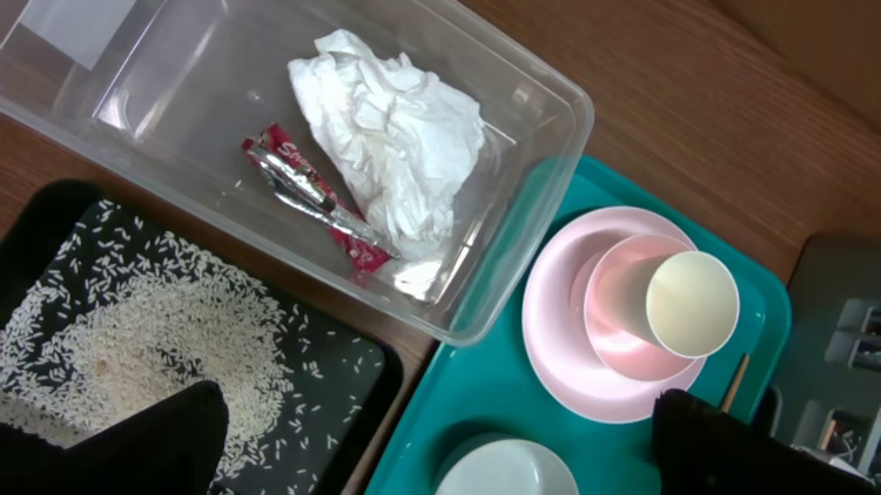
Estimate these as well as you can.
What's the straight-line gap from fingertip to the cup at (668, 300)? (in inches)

11.2 inches

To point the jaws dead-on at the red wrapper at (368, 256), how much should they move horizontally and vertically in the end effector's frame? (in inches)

Left: 2.2 inches, down: 3.3 inches

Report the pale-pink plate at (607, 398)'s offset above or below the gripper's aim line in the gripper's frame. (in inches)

Down: 8.7 inches

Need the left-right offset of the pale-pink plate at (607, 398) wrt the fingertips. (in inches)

Right: 5.8 inches

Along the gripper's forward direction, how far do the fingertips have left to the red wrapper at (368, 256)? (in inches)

9.2 inches

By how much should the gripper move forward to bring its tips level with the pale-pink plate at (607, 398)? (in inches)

8.9 inches

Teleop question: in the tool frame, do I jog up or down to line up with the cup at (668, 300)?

Down

